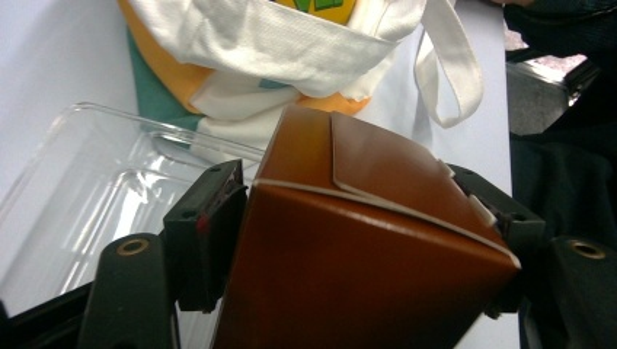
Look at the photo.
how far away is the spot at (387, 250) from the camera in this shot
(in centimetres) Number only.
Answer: 6.7
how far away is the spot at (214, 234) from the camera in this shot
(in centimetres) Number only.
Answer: 7.7
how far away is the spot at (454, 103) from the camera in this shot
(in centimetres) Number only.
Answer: 31.0
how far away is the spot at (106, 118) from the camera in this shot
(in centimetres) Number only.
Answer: 24.0
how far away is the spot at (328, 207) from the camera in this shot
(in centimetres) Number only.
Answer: 6.5
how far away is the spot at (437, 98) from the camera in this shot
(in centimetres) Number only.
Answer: 27.9
